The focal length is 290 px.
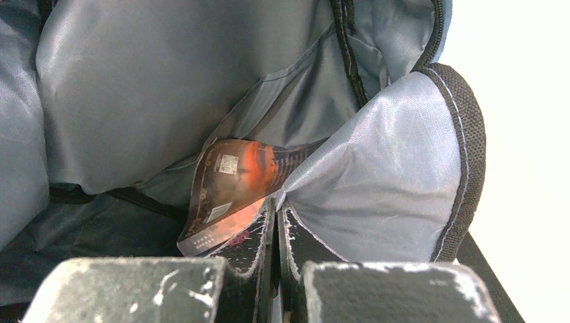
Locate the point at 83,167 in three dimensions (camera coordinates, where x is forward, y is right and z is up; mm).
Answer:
(185, -130, -3)

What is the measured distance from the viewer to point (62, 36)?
154 millimetres

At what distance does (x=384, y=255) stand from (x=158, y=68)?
178 mm

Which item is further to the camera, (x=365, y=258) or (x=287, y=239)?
(x=365, y=258)

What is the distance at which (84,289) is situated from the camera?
0.031 meters

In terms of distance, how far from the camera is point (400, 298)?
1.22 inches

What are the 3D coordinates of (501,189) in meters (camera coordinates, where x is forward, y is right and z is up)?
(0.335, 0.251, -0.030)

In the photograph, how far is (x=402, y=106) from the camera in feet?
0.431

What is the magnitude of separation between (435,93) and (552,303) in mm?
284

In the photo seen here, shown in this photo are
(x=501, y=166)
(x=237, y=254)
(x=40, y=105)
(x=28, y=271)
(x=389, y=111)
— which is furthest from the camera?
(x=501, y=166)

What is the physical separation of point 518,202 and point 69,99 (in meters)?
0.423

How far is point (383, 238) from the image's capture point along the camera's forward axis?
0.488ft

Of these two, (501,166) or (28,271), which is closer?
(28,271)

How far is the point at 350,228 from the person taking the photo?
5.82 inches

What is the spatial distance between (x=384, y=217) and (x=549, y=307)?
25.6cm

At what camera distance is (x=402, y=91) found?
0.435 ft

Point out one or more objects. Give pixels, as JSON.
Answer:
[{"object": "book", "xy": [235, 178]}]

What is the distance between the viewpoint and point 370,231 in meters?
0.148
